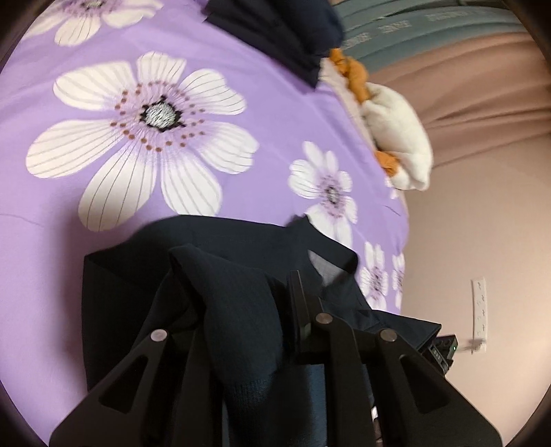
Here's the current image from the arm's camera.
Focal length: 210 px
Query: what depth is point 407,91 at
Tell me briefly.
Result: Point 407,91 sits 88.8 centimetres from the camera.
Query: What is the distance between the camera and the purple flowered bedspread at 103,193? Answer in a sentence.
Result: The scene depth at the purple flowered bedspread at 103,193 is 13.0 centimetres.
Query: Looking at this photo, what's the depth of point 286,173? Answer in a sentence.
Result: The estimated depth of point 286,173 from the camera is 31.9 centimetres.
